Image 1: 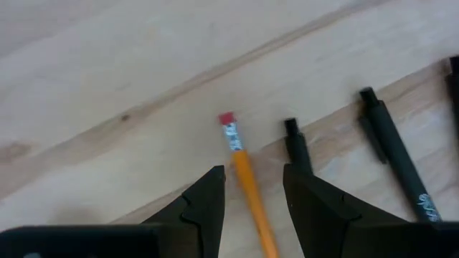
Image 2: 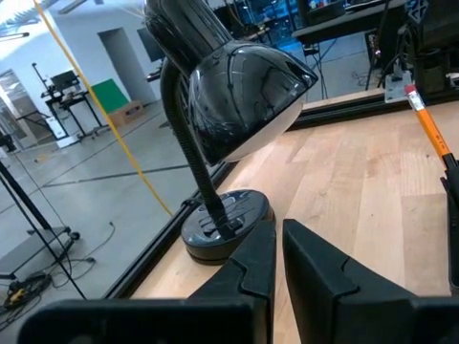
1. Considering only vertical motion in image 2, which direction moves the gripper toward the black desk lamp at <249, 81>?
up
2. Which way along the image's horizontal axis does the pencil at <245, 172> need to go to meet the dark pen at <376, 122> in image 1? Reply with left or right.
right
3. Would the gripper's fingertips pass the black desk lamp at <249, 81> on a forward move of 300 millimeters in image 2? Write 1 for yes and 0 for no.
1
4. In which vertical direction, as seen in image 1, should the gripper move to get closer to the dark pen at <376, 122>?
up
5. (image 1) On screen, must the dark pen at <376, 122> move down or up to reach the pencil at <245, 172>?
down
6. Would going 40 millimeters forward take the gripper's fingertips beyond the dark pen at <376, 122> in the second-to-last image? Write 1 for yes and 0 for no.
1
